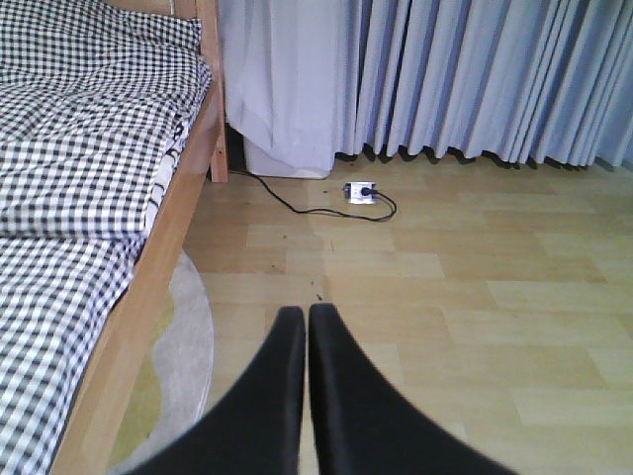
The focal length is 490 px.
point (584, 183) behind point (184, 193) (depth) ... 83 centimetres.
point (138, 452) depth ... 102 centimetres.
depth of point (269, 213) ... 177 centimetres.
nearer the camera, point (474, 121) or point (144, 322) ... Point (144, 322).
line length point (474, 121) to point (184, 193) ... 132 centimetres.
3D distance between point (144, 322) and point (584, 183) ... 185 centimetres.
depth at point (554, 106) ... 195 centimetres.
